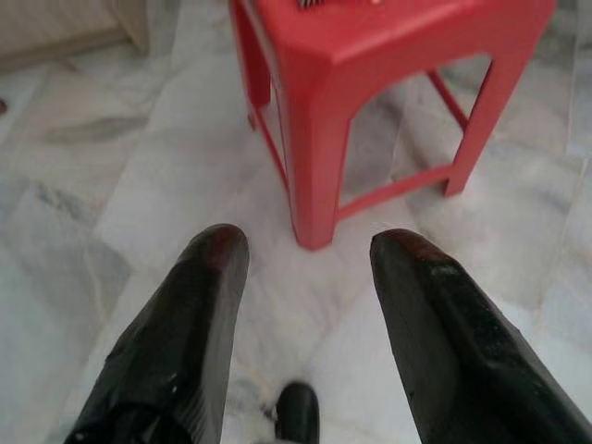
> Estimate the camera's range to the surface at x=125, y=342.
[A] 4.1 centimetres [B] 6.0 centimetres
[B]
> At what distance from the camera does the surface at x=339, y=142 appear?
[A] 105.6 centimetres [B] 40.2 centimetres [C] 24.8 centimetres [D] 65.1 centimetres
[B]
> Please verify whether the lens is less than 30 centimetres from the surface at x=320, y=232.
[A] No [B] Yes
[A]
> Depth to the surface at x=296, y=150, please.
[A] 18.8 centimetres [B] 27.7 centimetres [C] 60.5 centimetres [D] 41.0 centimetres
[D]
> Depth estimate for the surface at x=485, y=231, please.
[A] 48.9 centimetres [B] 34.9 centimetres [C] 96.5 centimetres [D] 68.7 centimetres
[D]
